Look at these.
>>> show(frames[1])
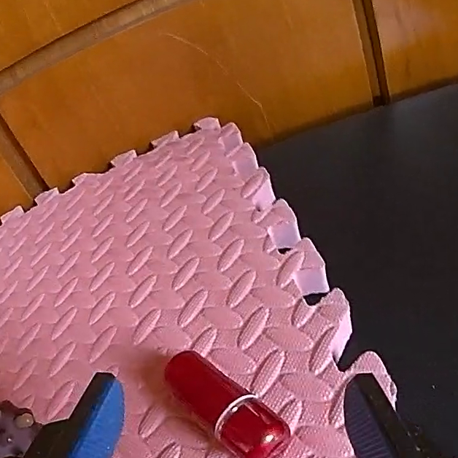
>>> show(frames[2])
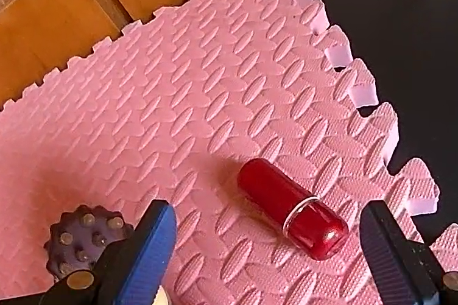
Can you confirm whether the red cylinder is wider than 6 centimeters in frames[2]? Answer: no
